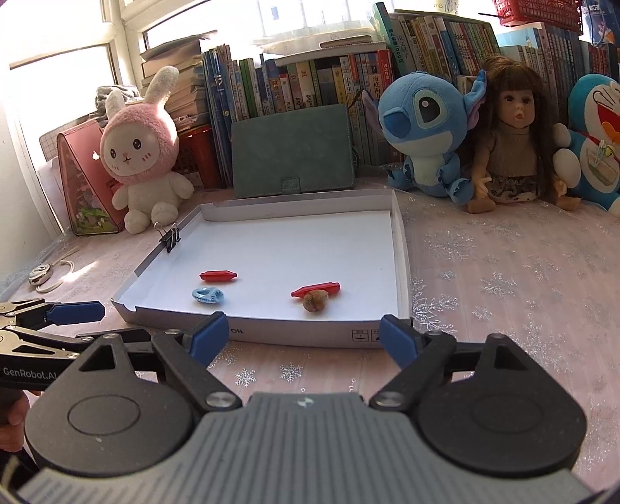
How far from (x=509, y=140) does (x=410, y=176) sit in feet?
0.575

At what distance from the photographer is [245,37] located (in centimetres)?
65.9

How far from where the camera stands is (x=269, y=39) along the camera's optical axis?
640 mm

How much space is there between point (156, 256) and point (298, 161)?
0.277 meters

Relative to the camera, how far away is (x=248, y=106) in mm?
515

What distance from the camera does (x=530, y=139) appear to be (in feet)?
1.057

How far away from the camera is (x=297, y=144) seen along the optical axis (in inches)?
18.72

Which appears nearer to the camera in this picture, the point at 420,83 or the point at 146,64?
the point at 420,83

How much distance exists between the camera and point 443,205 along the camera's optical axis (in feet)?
1.270

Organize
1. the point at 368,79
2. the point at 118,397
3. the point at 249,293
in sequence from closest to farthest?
1. the point at 118,397
2. the point at 249,293
3. the point at 368,79

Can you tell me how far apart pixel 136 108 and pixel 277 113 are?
0.883 ft

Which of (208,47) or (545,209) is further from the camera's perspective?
(208,47)

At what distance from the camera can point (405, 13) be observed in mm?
388

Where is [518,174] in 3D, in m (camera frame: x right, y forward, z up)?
(0.326, 0.348, 0.112)

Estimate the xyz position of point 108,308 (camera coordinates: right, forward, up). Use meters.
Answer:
(-0.258, 0.305, -0.080)

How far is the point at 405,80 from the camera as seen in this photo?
34.0cm

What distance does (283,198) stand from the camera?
0.410 m

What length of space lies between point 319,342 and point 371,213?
0.222 metres

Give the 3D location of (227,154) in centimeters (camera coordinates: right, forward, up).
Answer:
(-16.3, 55.9, 18.9)

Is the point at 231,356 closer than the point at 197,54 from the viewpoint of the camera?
Yes

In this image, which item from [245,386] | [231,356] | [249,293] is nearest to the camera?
[245,386]

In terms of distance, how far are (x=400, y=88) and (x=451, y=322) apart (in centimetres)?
30.6

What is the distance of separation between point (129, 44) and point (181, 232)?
0.781m
